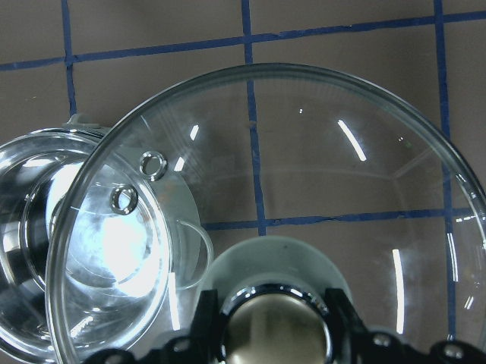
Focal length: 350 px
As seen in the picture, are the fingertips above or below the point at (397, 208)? In the picture, the fingertips are below the point at (397, 208).
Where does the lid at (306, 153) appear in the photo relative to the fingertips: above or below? The lid at (306, 153) appears above the fingertips in the photo.
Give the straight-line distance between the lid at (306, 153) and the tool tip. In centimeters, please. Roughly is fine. The gap is 30 centimeters.
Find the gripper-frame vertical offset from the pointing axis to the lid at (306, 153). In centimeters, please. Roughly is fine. It's 6 centimeters up in the gripper's frame.
